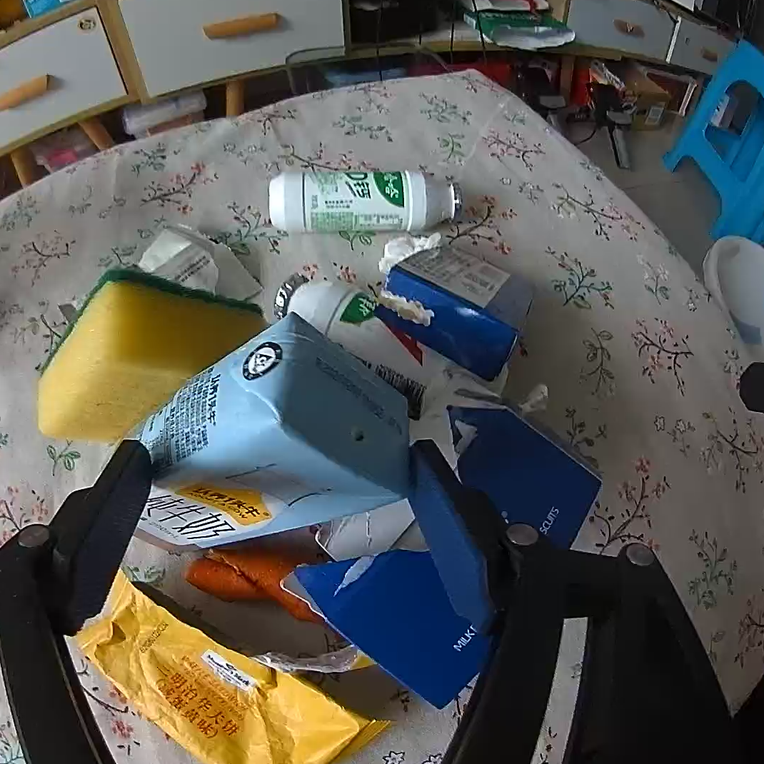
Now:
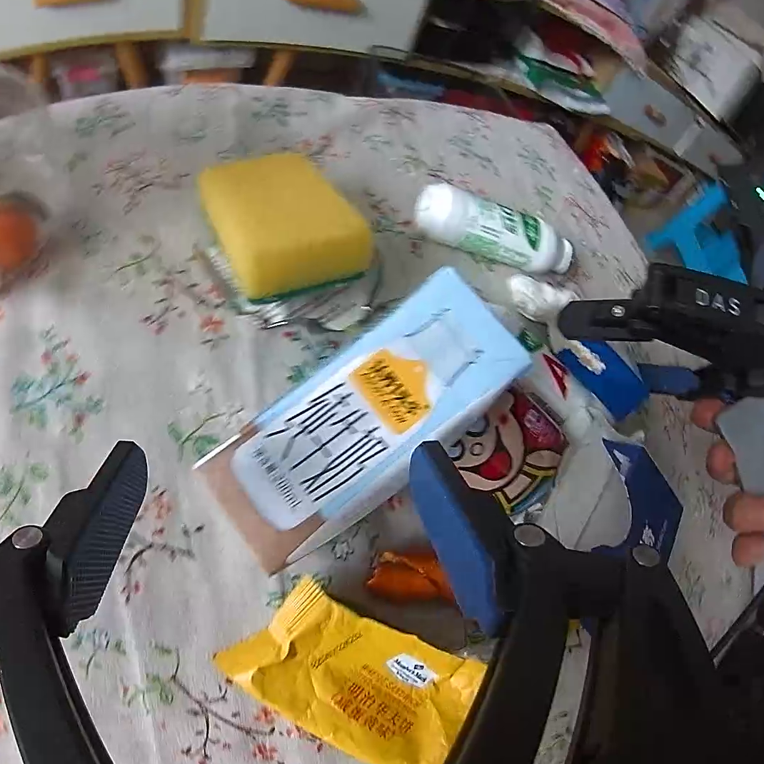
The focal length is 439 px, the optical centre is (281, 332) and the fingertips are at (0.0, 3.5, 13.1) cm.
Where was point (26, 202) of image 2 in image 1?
out of view
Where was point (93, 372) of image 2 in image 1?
[3, 415]
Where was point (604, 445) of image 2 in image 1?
[448, 414]
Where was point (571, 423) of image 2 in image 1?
[427, 393]
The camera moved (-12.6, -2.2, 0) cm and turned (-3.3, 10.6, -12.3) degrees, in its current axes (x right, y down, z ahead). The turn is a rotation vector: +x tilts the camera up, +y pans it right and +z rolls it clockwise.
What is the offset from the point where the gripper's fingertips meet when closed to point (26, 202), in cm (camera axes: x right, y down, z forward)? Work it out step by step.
Same point in image 1: out of view, so can't triangulate
Depth: about 20.4 cm
Right of the camera: about -14.0 cm
Down from the camera: about -7.1 cm
Offset = (right, down, depth) - fingertips = (-14.0, -7.1, 20.4) - (0.0, 3.5, 13.1) = (-14.0, -10.6, 7.3) cm
Between the fingers? no
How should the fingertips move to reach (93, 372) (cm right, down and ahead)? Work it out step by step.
Same point in image 1: (3, 415)
Lens distortion: too large to triangulate
Depth: about 19.3 cm
Right of the camera: about -8.9 cm
Down from the camera: about 1.9 cm
Offset = (right, down, depth) - fingertips = (-8.9, 1.9, 19.3) - (0.0, 3.5, 13.1) = (-8.9, -1.6, 6.2) cm
Between the fingers? no
